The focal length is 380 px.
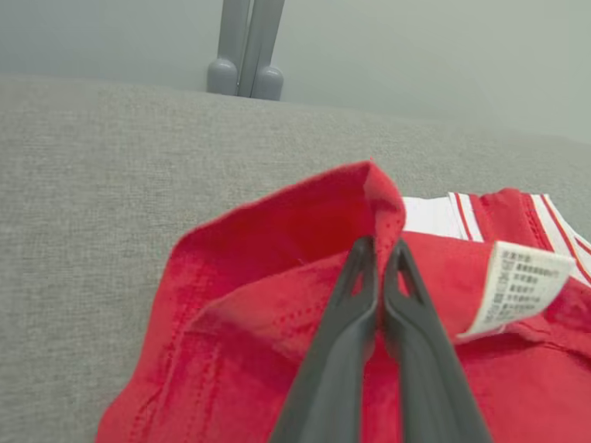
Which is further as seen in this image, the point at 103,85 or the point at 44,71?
the point at 44,71

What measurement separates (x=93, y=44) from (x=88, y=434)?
1.670ft

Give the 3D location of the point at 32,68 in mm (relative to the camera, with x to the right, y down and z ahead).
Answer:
(-323, -190, 528)

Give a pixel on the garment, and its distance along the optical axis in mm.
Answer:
[555, 395], 161 mm

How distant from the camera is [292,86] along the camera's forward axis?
0.610m

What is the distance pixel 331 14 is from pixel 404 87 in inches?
7.43

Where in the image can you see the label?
(521, 286)

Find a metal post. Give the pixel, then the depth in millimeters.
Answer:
(255, 33), 539 millimeters

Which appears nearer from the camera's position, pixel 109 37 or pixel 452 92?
pixel 109 37

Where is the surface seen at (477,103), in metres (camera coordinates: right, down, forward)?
(0.358, -0.237, 0.703)

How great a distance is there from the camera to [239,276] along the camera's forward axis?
0.162m

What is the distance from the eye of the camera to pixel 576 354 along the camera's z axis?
0.586 feet

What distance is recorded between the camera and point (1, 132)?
0.729ft

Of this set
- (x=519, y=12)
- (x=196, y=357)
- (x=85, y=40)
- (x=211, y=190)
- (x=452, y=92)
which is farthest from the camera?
(x=452, y=92)

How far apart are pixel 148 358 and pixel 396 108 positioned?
63.3cm

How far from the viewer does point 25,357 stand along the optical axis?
151mm

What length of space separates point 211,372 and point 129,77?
0.526 m

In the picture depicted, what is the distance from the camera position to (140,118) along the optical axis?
261 mm

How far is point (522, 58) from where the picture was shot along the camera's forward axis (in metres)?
0.635

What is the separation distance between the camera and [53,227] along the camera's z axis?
0.188 metres
